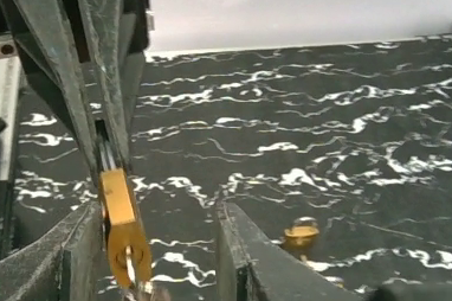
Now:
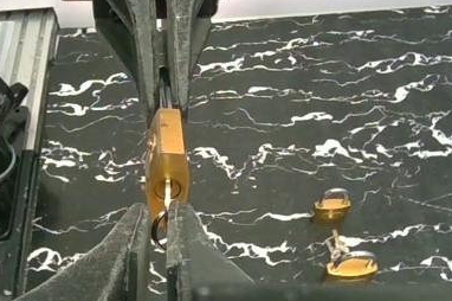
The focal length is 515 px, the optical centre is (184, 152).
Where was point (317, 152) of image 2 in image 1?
[284, 181]
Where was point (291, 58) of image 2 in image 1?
[256, 90]
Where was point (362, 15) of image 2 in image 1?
[320, 50]
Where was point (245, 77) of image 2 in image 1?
[214, 108]
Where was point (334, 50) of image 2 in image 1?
[296, 83]
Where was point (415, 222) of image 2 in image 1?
[377, 246]
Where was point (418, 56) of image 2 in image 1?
[372, 89]
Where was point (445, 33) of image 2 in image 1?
[396, 68]
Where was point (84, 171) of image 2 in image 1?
[60, 201]
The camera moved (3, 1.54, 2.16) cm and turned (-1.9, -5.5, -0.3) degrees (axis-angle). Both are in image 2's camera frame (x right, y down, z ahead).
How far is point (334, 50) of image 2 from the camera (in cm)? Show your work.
Match in image 1: (296, 83)
Lens distortion: small
Without the rotation = (296, 83) rotated by (1.9, 5.5, 0.3) degrees = (350, 64)
Disparity in x = 350 - 334 = 16 px
Pixels from centre = 350 - 184 = 166 px
Depth = (focal length × move right - pixels from centre × move ahead) / disparity = (515 × 3 - 166 × 2.16) / 16 = (1545 - 358.56) / 16 = 1186.44 / 16 = 74.2 cm
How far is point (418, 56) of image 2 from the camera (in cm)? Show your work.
Match in image 1: (372, 89)
Lens distortion: small
Without the rotation = (372, 89) rotated by (1.9, 5.5, 0.3) degrees = (432, 70)
Disparity in x = 432 - 418 = 14 px
Pixels from centre = 432 - 184 = 248 px
Depth = (focal length × move right - pixels from centre × move ahead) / disparity = (515 × 3 - 248 × 2.16) / 14 = (1545 - 535.68) / 14 = 1009.32 / 14 = 72.1 cm
